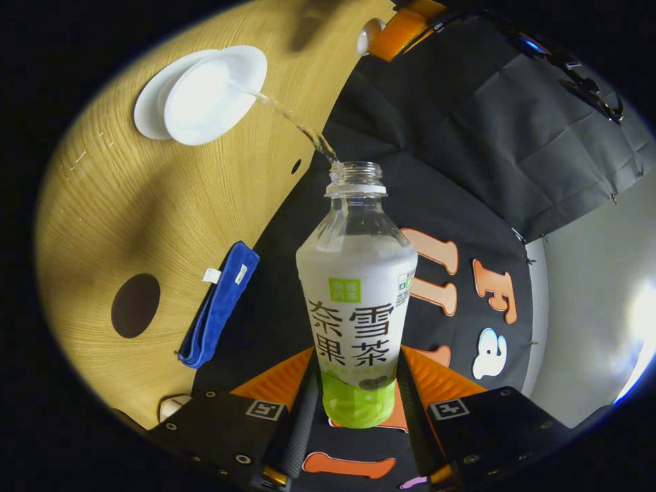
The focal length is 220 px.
**Question:** What distance is the folded blue cloth near x=219, y=306 from the camera at? No need to be exact.
**Answer:** 415 mm

**Question:** How far away from the viewer does the bottle near x=356, y=287 sit? No need to be exact.
**Answer:** 82 mm

**Question:** Quick one: the spot at pixel x=208, y=354 or the spot at pixel x=537, y=230, which is farther out from the camera?
**Answer:** the spot at pixel x=537, y=230

**Question:** From the camera, how far is the spot at pixel x=390, y=380? No need to be exact.
**Answer:** 105 mm

